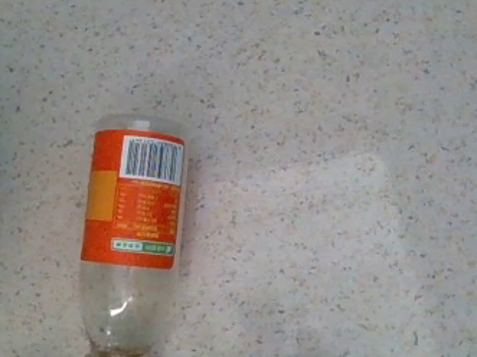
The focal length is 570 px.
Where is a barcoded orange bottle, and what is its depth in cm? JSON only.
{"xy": [133, 220], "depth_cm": 30.9}
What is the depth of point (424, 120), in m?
0.367
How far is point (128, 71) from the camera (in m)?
0.399
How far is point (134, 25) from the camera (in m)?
0.408
